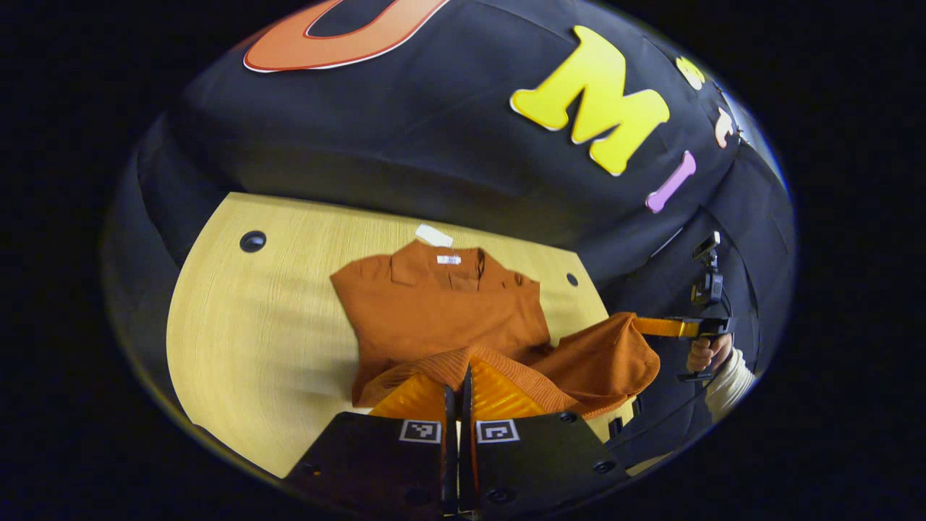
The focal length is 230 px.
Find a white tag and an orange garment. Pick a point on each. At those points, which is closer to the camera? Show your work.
White tag: at (438, 239), depth ≈ 53.3 cm
Orange garment: at (438, 313), depth ≈ 38.9 cm
Comparison: 38.9 < 53.3
Closer to the camera: orange garment
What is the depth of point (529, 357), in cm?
41.9
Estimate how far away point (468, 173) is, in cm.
40.7
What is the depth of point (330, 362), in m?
0.269
